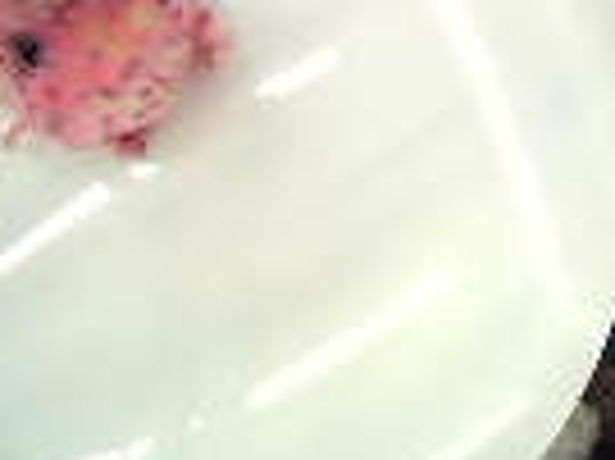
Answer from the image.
Taking 95 mm as the threshold, is the surface at (548, 243) beyond it from the camera? (yes/no)
Yes.
How far is the surface at (271, 311) from the surface at (280, 330)? Give it in millimetres.
~12 mm.
How much distance lies between the surface at (498, 266) and the surface at (170, 407), point to point? Give it in millimetres.
~212 mm.
How far off is the surface at (170, 407) from whoever took this picture? Give it in millimetres.
~190 mm.
From the camera, how far is the surface at (498, 266)? Give it in millimetres.
~195 mm.
What's the distance from my viewpoint to the surface at (280, 330)? Give it in millimetres.
~186 mm.
